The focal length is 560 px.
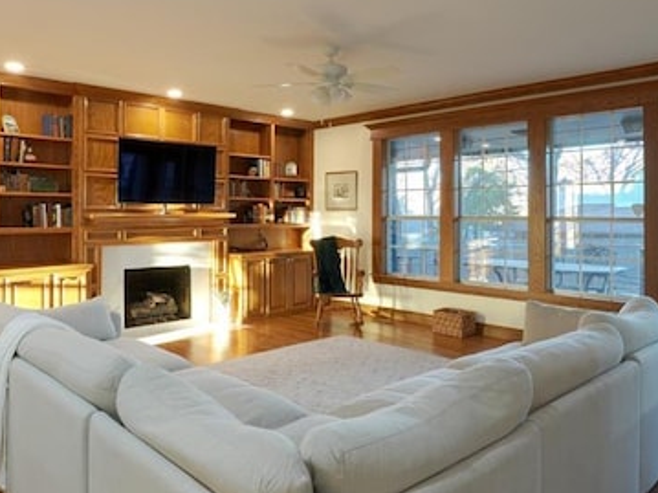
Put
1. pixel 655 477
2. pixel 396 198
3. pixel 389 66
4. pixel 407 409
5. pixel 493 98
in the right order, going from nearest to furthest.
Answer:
pixel 407 409, pixel 655 477, pixel 389 66, pixel 493 98, pixel 396 198

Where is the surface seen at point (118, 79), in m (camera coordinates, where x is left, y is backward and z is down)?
(2.06, -5.24, -1.63)

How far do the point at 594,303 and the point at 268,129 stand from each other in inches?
172

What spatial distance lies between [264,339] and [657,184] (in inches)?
155

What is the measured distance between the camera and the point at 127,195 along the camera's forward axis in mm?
5676

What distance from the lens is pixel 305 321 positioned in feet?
22.0

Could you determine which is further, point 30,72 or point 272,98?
point 272,98

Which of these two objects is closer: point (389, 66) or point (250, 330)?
point (389, 66)

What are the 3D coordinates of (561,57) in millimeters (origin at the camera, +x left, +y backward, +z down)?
(-1933, -4598, -1582)

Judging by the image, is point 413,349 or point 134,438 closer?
point 134,438

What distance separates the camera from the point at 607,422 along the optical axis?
7.32 ft

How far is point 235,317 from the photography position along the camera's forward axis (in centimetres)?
662

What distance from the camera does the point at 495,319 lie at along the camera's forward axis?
6053mm

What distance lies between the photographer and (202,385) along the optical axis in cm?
264

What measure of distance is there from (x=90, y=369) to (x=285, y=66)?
3.51m

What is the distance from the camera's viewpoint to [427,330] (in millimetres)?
6292

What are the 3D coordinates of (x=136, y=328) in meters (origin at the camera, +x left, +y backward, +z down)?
(2.04, -5.86, 0.86)

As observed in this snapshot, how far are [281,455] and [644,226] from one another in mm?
4784

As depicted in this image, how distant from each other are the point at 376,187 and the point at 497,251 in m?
1.75

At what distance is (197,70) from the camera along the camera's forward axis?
4920 mm

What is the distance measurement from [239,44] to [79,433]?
10.4ft

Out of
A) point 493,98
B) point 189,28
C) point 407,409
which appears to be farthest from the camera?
point 493,98

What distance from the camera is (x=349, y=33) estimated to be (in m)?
3.89
